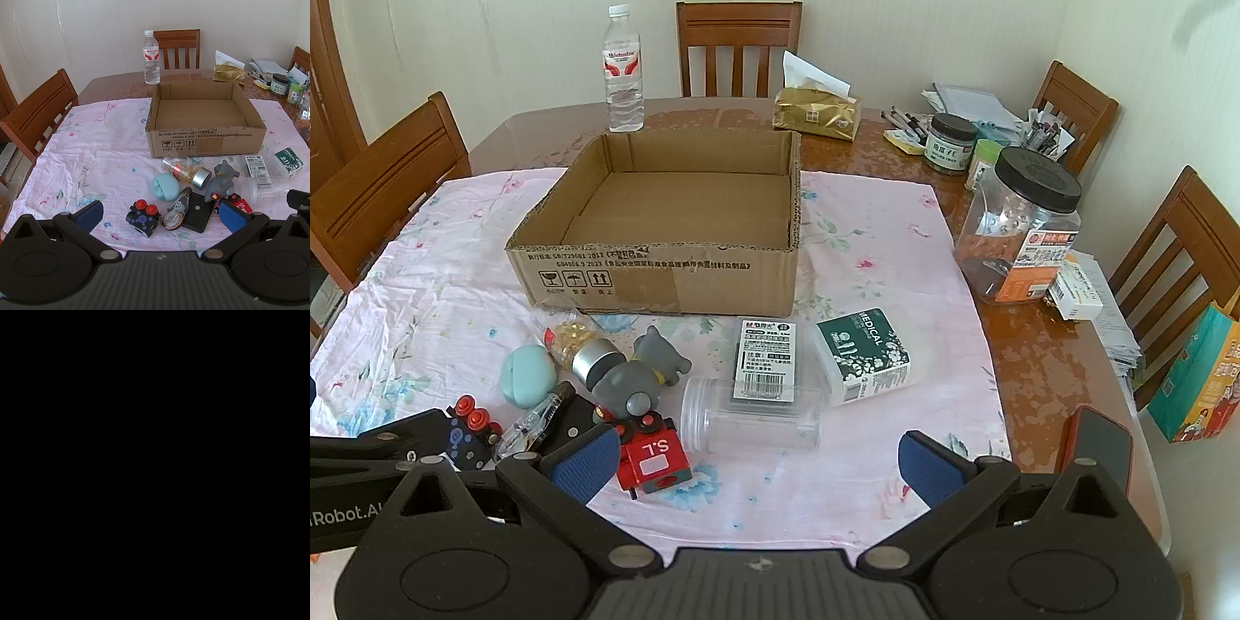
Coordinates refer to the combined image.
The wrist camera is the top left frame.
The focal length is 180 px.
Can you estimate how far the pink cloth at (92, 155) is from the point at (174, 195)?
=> About 8.9 inches
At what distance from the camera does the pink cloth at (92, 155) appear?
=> About 16.3 inches
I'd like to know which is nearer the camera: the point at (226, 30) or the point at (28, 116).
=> The point at (28, 116)
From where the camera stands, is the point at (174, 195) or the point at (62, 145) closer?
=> The point at (174, 195)
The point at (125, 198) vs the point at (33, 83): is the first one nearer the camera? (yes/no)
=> Yes
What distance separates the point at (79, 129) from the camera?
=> About 19.7 inches
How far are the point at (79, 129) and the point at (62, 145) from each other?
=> About 3.0 inches
